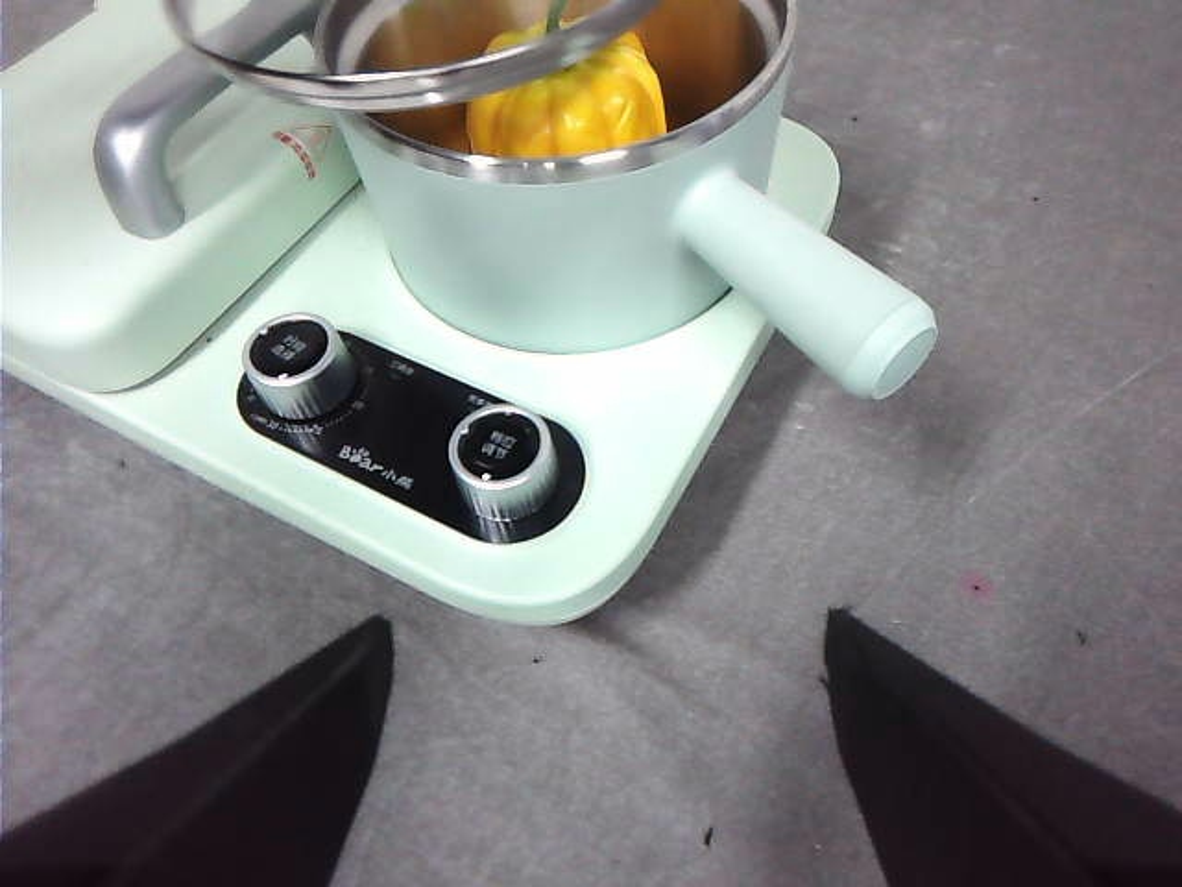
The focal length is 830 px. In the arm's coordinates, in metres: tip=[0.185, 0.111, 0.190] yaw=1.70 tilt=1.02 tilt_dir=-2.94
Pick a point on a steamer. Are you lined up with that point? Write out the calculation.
Steamer: pixel (554, 241)
Going straight down, the gripper lands at: (663, 869)
Error right in the image ≈ -0.023 m
Error up in the image ≈ 0.154 m
Image right, in the arm's axes = (cos(yaw), sin(yaw)) = (cos(1.70), sin(1.70)) = (-0.129, 0.992)
Image up, in the arm's axes = (-sin(yaw), cos(yaw)) = (-0.992, -0.129)
Move = error right × image right + error up × image up = -0.023 × (-0.129, 0.992) + 0.154 × (-0.992, -0.129) = (-0.150, -0.043) m
Goal = tip + move = (0.185, 0.111) + (-0.150, -0.043) = (0.035, 0.068) m
Length of the move = √((-0.150)² + (-0.043)²) = 0.156 m
Lined up (within 0.02 m)? 0.156 ≥ 0.02, so no
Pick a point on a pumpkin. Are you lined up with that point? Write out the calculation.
Pumpkin: pixel (562, 95)
Going straight down, the gripper lands at: (663, 869)
Error right in the image ≈ -0.024 m
Error up in the image ≈ 0.235 m
Image right, in the arm's axes = (cos(yaw), sin(yaw)) = (cos(1.70), sin(1.70)) = (-0.129, 0.992)
Image up, in the arm's axes = (-sin(yaw), cos(yaw)) = (-0.992, -0.129)
Move = error right × image right + error up × image up = -0.024 × (-0.129, 0.992) + 0.235 × (-0.992, -0.129) = (-0.230, -0.054) m
Goal = tip + move = (0.185, 0.111) + (-0.230, -0.054) = (-0.045, 0.057) m
Length of the move = √((-0.230)² + (-0.054)²) = 0.236 m
Lined up (within 0.02 m)? 0.236 ≥ 0.02, so no
